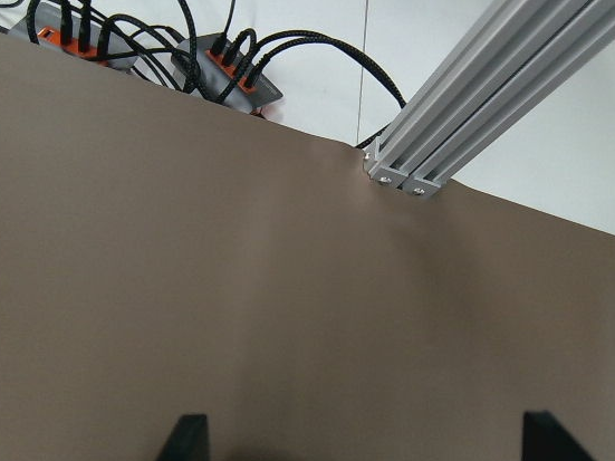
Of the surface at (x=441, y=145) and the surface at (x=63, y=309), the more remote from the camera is the surface at (x=441, y=145).
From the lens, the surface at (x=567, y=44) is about 0.314 m away.
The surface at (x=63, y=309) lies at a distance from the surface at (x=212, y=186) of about 0.133 m.
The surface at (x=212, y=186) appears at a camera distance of 0.388 m.
